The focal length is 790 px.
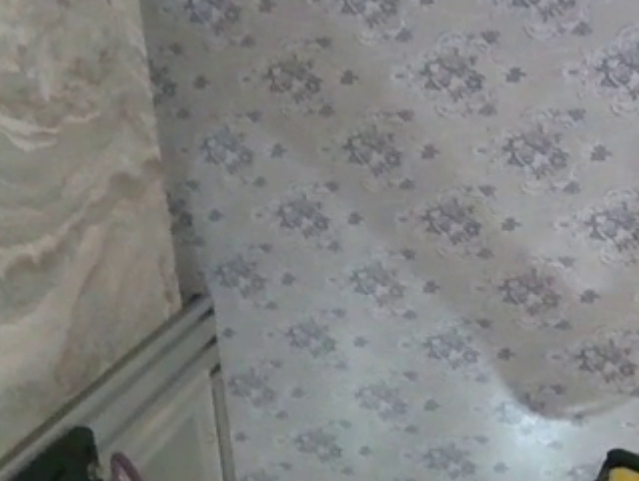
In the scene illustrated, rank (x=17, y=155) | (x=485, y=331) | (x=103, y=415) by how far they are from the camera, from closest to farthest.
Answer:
(x=17, y=155), (x=103, y=415), (x=485, y=331)

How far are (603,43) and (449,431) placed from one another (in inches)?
13.61

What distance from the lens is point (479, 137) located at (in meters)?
0.611

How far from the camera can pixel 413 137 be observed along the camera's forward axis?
2.042 feet

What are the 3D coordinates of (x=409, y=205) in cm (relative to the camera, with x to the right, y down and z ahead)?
(7.2, -2.7, 64.1)

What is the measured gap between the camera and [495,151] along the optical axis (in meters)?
0.612

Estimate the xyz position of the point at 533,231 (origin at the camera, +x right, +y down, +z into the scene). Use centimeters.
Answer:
(16.9, -0.6, 62.5)

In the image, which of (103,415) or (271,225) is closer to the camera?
(103,415)

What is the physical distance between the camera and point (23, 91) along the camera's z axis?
0.491m

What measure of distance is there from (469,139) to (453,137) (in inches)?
0.48

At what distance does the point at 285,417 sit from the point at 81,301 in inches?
10.39

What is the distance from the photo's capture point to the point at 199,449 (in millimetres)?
728

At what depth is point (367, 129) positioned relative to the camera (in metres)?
0.630

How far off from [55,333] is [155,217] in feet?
0.500

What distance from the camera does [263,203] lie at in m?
0.674

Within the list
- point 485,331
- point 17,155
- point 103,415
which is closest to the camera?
point 17,155

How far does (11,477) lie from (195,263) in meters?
0.280

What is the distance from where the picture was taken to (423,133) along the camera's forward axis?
2.035ft

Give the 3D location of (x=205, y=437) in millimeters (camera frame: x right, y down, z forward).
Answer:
(-110, 189, 739)

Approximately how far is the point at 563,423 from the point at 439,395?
10.9cm

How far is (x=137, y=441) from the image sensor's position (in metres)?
0.617

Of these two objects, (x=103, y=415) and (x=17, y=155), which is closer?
(x=17, y=155)

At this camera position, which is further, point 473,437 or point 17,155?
point 473,437
